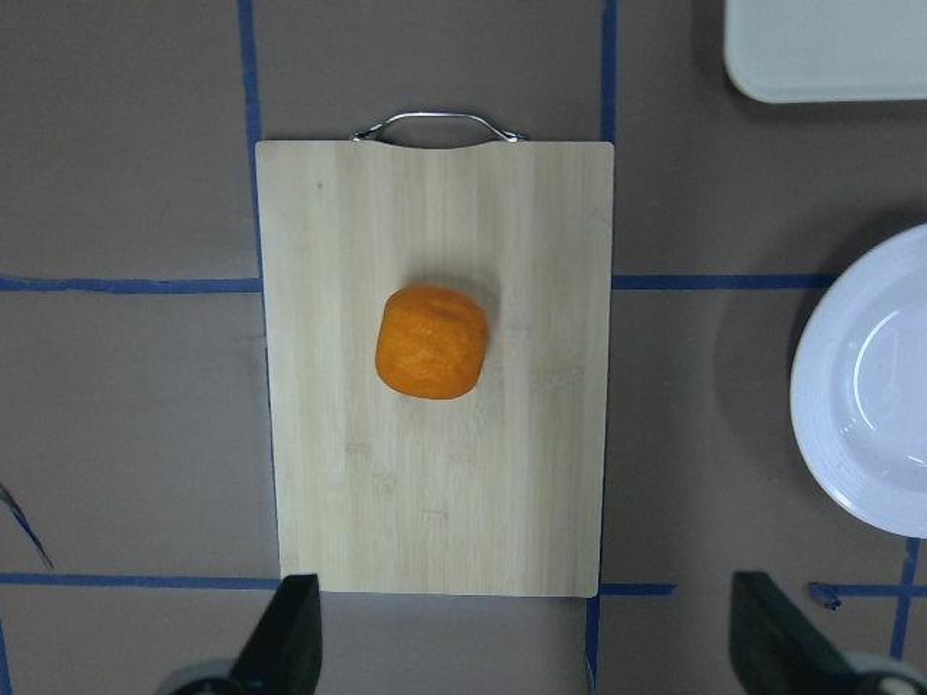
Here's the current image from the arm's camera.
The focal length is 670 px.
Horizontal side of the fingertips where the bamboo cutting board at (468, 493) appears: left
From the camera's view, the hand is located, with respect to the white round plate at (861, 358), on the left.
In the image, the sideways direction away from the orange at (432, 329) for the gripper is right.
Considering only the image's vertical axis, the way the white round plate at (861, 358) lies from the bamboo cutting board at (468, 493) is up.
best vertical move in the frame to get closer to the orange at (432, 329): up
